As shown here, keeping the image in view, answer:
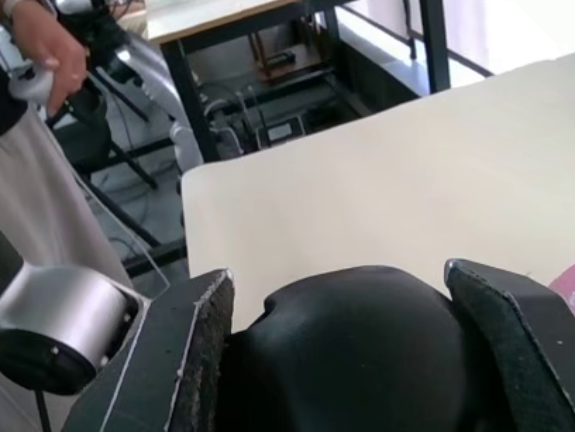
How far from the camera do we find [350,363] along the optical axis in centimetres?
7.3

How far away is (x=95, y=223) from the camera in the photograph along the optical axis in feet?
3.042

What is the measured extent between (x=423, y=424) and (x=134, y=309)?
336mm

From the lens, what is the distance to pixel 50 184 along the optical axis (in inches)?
33.81

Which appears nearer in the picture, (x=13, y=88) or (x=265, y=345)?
(x=265, y=345)

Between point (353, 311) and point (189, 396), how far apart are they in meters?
0.027

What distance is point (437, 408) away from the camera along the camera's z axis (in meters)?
0.070

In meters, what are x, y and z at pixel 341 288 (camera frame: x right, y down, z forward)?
(0.008, 0.011, 0.086)

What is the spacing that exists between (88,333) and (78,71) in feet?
2.049

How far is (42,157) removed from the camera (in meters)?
0.849

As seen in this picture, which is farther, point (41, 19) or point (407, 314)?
point (41, 19)

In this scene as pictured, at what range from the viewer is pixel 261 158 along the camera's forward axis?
2.839 feet

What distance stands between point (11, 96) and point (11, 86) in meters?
0.015

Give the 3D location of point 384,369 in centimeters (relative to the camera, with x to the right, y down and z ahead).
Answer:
(1.3, 2.0, 7.2)

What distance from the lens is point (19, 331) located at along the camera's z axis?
33.3 cm

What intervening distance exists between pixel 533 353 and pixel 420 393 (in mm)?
15

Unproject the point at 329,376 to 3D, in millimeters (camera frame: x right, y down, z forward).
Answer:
(6, 21, 73)

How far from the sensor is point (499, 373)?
0.247 feet

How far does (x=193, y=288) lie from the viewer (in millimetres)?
83

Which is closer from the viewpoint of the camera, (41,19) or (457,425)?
(457,425)

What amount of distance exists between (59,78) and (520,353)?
0.885m
